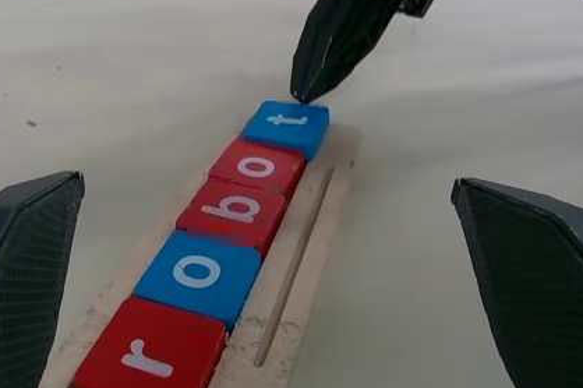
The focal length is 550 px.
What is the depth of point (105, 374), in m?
0.13
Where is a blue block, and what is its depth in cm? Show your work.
Location: (198, 275)
Edges: (155, 257), (249, 292)
Span in the image = √((249 - 155)² + (292 - 257)²) = 100 px
Physical span ≈ 3.0 cm
Depth = focal length · physical span / span in the image = 550 · 3.0 / 100 = 16.5 cm
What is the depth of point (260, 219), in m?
0.18
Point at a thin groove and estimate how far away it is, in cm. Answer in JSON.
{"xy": [294, 263], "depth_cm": 17.0}
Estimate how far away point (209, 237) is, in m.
0.17
